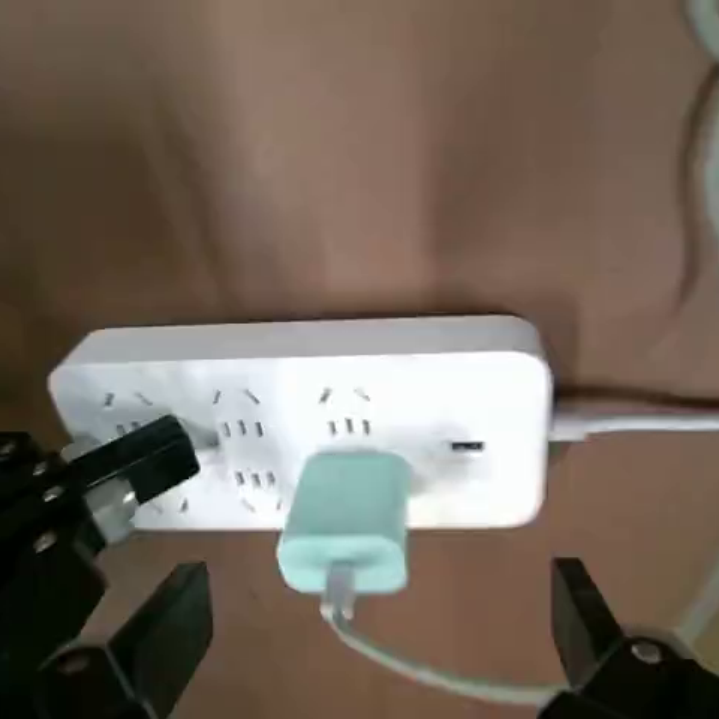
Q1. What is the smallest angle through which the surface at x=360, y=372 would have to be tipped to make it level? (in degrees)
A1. 2 degrees

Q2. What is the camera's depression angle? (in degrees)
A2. 57 degrees

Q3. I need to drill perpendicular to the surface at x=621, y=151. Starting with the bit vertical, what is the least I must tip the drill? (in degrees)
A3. 0 degrees

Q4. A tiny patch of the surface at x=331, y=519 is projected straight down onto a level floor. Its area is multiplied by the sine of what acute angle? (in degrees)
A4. 2 degrees

